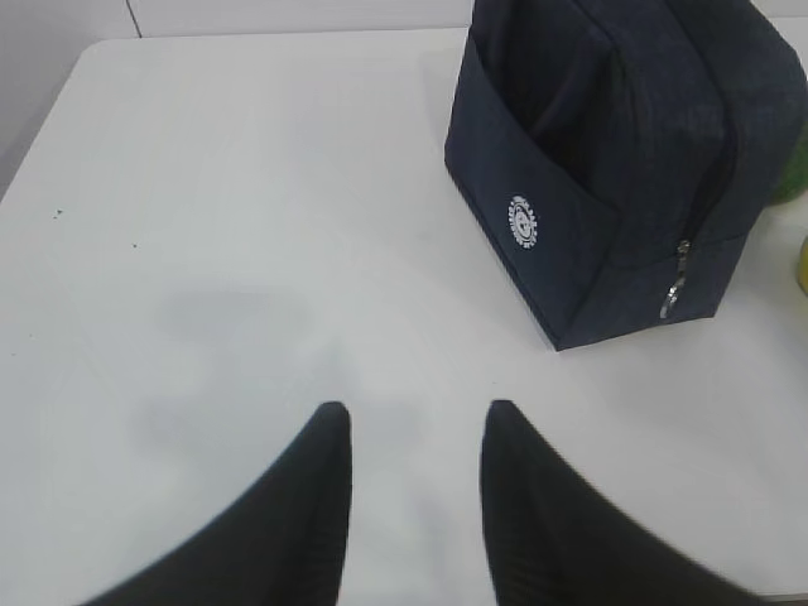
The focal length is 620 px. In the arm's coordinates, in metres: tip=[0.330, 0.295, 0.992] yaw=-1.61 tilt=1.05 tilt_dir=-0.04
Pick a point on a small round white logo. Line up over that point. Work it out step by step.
Small round white logo: at (520, 219)
Spot straight below the gripper: below the image
Error right in the image ≈ 0.072 m
Error up in the image ≈ 0.233 m
Image right, in the arm's axes = (cos(yaw), sin(yaw)) = (cos(-1.61), sin(-1.61)) = (-0.039, -0.999)
Image up, in the arm's axes = (-sin(yaw), cos(yaw)) = (0.999, -0.039)
Move = error right × image right + error up × image up = 0.072 × (-0.039, -0.999) + 0.233 × (0.999, -0.039) = (0.230, -0.081) m
Target = tip + move = (0.330, 0.295) + (0.230, -0.081) = (0.560, 0.214) m
Distance to move = √(0.230² + (-0.081)²) = 0.244 m
Already lined up (within 0.02 m)? 0.244 ≥ 0.02, so no
